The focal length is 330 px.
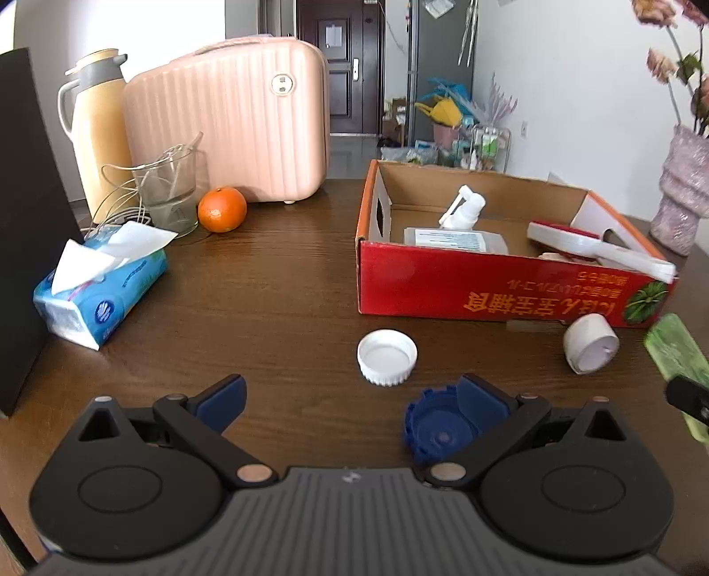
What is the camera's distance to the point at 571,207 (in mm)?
404

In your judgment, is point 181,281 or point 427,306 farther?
point 181,281

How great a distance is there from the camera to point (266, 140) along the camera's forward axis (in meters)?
0.390

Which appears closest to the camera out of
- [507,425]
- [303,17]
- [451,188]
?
[507,425]

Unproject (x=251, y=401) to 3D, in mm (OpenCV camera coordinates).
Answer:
(-69, 72, 210)

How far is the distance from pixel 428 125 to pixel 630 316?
279.4 centimetres

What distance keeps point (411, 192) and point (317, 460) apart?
0.361 metres

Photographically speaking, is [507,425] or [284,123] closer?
[507,425]

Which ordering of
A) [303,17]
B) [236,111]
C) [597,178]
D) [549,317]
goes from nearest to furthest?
[549,317] < [236,111] < [597,178] < [303,17]

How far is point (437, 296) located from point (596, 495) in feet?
0.716

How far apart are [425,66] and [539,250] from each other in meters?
2.739

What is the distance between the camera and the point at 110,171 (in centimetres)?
41.0

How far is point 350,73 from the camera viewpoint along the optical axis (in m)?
3.755

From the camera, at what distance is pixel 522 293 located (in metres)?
0.244

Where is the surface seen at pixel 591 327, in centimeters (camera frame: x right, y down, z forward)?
(18.2, 2.4, 20.4)

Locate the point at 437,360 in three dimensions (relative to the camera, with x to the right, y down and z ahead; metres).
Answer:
(0.063, 0.048, 0.239)

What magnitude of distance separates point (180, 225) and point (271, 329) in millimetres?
237

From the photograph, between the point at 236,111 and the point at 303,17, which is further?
the point at 303,17

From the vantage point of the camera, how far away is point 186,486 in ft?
0.165

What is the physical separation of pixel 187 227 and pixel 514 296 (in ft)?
1.289

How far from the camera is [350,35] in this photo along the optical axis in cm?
340.2

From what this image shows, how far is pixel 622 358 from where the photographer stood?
0.227 m

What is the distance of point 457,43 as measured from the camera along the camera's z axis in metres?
2.112
